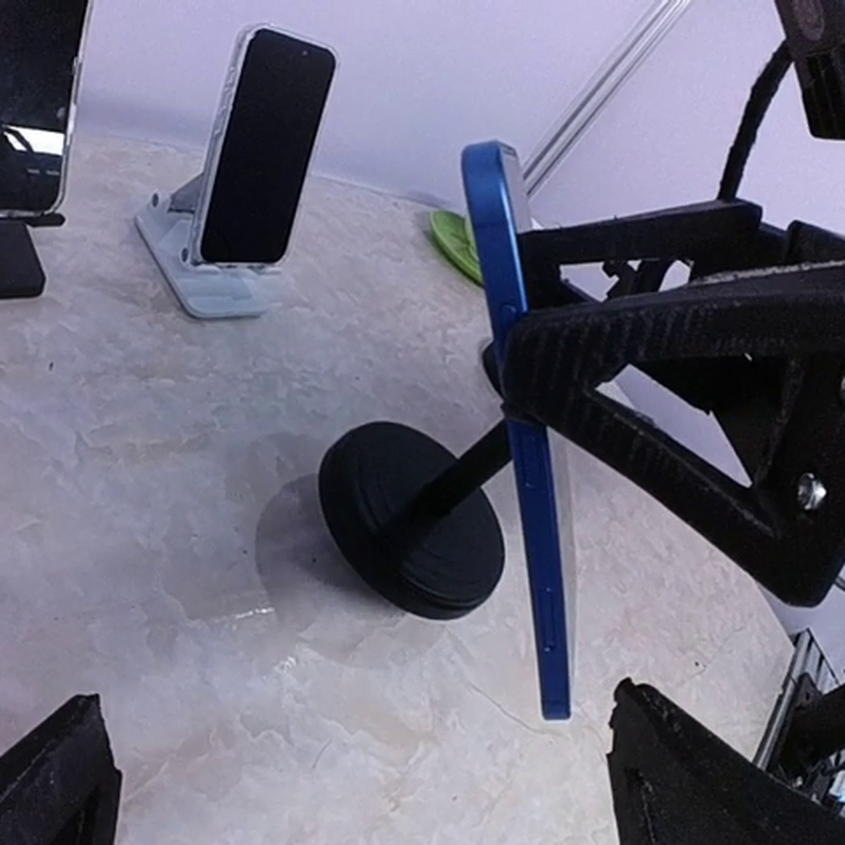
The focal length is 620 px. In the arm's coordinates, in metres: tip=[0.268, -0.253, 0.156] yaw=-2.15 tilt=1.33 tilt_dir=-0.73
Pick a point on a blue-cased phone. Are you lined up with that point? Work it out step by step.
Blue-cased phone: pixel (499, 215)
Going straight down, the gripper lands at: (144, 831)
Error right in the picture ≈ -0.008 m, ignoring height (the point only appears right of the landing spot because of the viewpoint)
Error up in the picture ≈ 0.067 m
Picture right, in the arm's axes = (cos(yaw), sin(yaw)) = (cos(-2.15), sin(-2.15)) = (-0.547, -0.837)
Picture up, in the arm's axes = (-sin(yaw), cos(yaw)) = (0.837, -0.547)
Move = error right × picture right + error up × picture up = -0.008 × (-0.547, -0.837) + 0.067 × (0.837, -0.547) = (0.060, -0.030) m
Goal = tip + move = (0.268, -0.253) + (0.060, -0.030) = (0.328, -0.283) m
Distance to move = √(0.060² + (-0.030)²) = 0.067 m
Lined up (within 0.02 m)? 0.067 ≥ 0.02, so no
